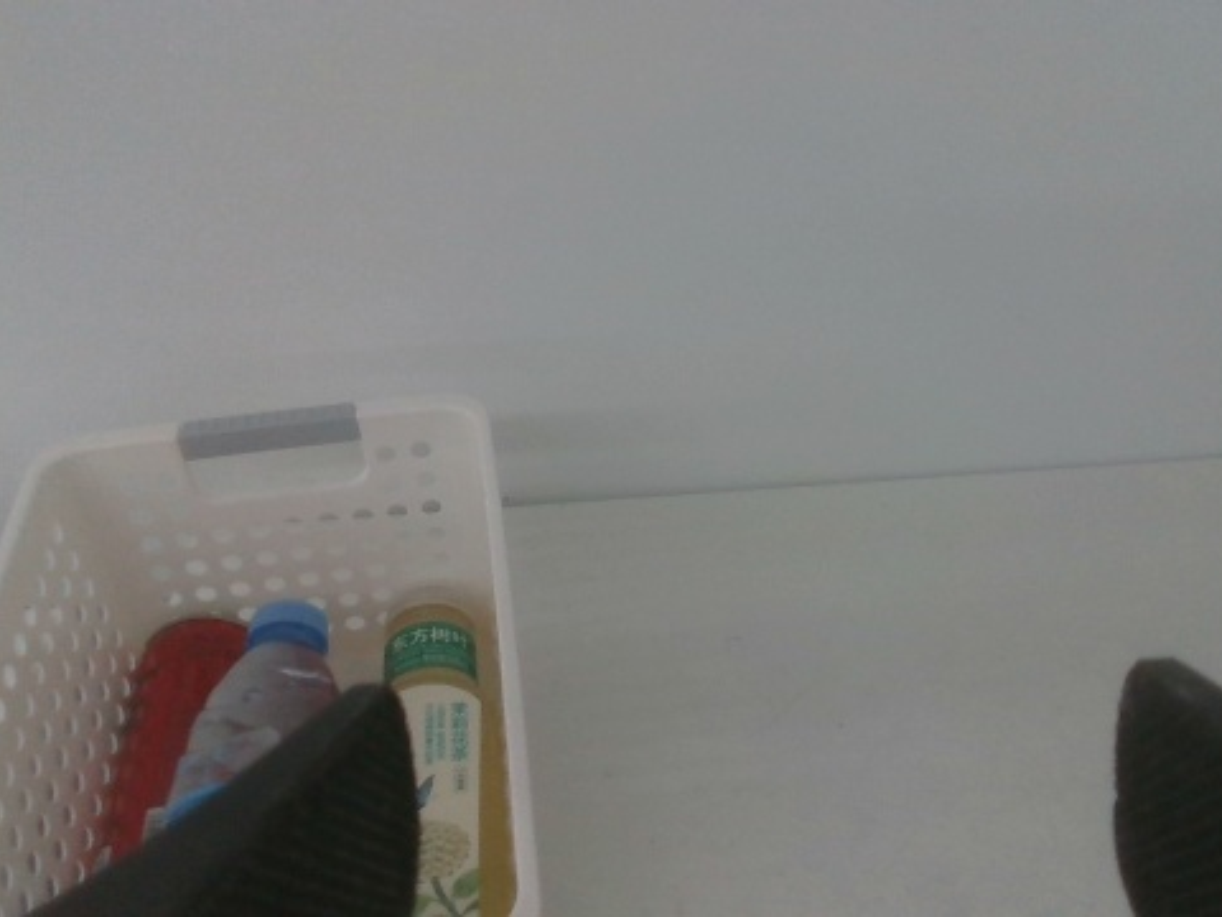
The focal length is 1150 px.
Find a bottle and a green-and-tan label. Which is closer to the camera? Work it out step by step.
Bottle: at (276, 689), depth: about 44.4 cm
Green-and-tan label: at (434, 645), depth: about 51.1 cm
Depths: 44.4 < 51.1
Answer: bottle
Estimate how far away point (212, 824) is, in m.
0.087
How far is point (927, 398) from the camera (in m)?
0.666
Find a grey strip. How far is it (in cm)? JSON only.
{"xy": [240, 434], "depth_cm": 49.2}
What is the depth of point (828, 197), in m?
0.572
